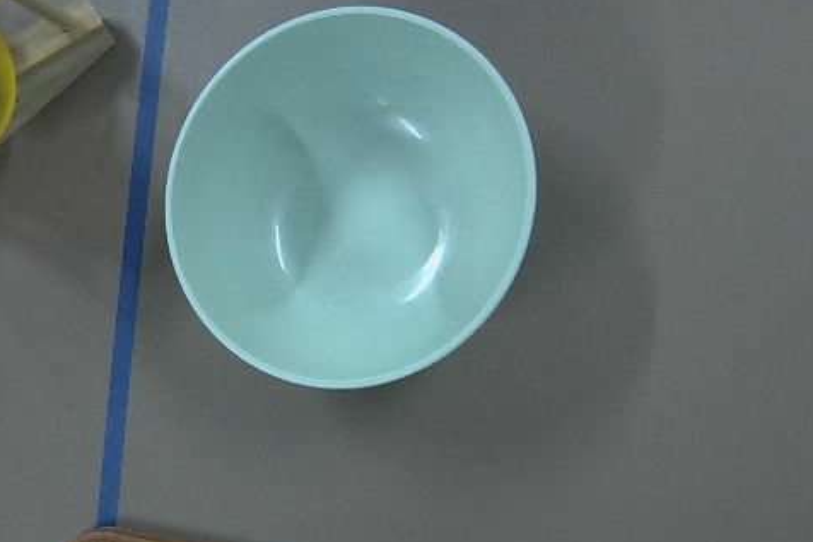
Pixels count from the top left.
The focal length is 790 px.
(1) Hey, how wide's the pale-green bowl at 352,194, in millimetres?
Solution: about 134 millimetres
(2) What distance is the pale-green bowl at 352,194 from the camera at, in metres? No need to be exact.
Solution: about 0.33 metres
